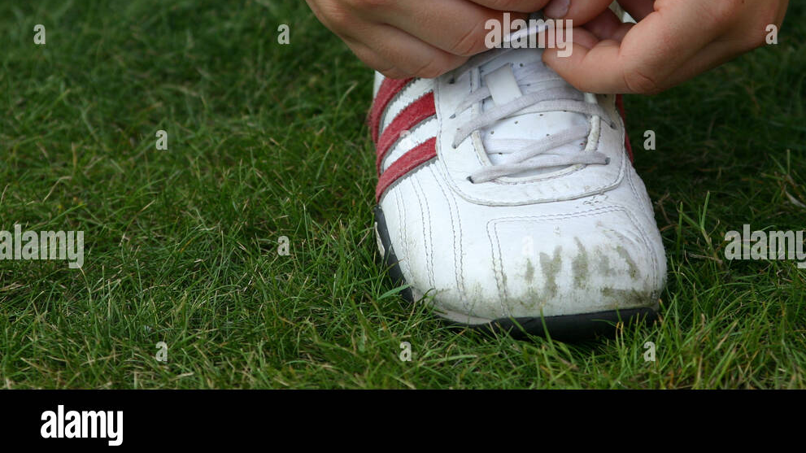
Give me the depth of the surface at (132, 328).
47.6 cm.
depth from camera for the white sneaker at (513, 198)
48.6 cm.
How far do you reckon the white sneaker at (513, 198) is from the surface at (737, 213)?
9.2 cm.
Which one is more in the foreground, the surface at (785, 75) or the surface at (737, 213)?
The surface at (737, 213).
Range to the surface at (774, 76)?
62.2 cm.
